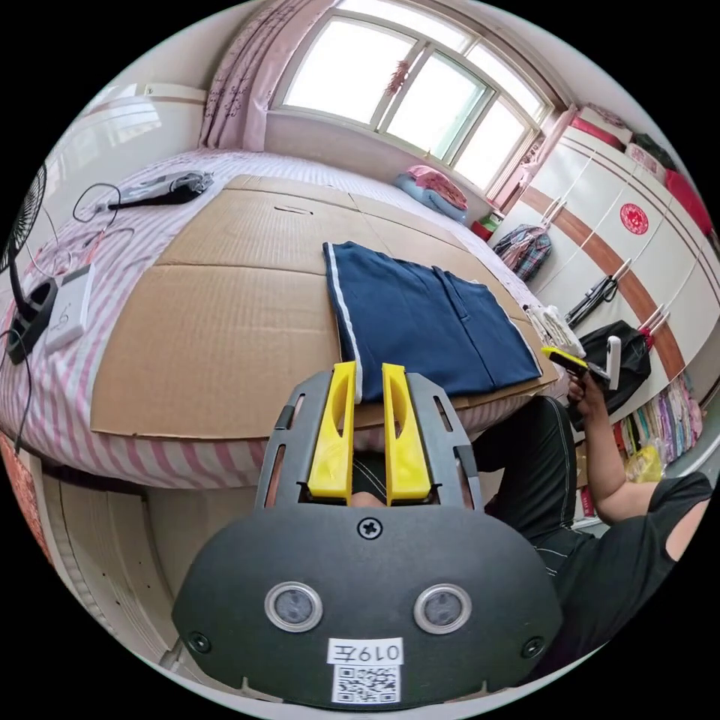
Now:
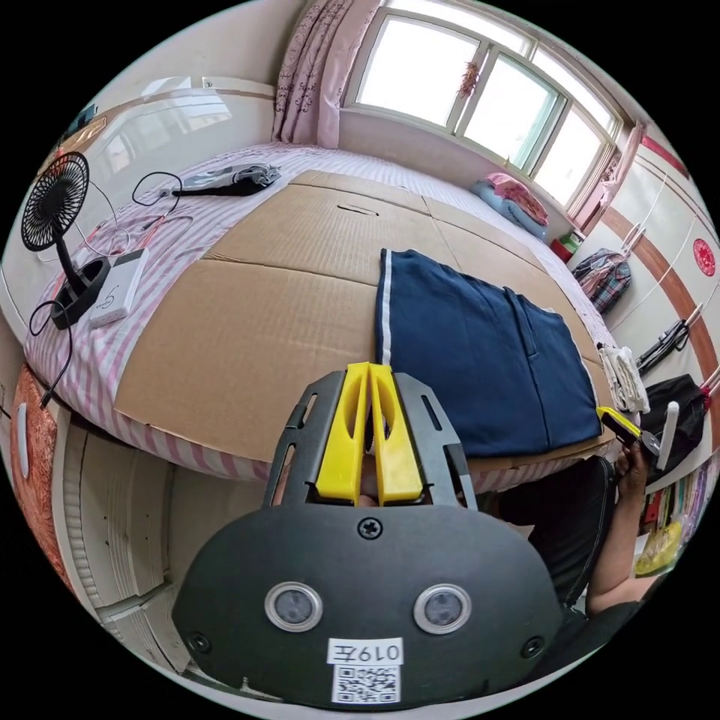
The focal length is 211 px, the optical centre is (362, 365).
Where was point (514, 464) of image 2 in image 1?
[470, 403]
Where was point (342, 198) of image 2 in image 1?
[276, 199]
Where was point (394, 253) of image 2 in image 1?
[334, 246]
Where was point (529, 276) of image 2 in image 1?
[452, 255]
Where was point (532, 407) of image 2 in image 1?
[473, 357]
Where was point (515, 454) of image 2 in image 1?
[468, 394]
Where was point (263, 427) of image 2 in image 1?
[256, 405]
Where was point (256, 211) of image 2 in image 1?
[198, 217]
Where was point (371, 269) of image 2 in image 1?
[317, 261]
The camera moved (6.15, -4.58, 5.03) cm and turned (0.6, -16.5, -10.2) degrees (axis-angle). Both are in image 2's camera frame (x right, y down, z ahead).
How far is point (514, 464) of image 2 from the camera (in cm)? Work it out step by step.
In image 1: (470, 403)
Lens distortion: too large to triangulate
Depth by eye ≈ 34.1 cm
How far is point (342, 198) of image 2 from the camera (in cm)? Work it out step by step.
In image 1: (276, 199)
Lens distortion: too large to triangulate
Depth by eye ≈ 76.8 cm
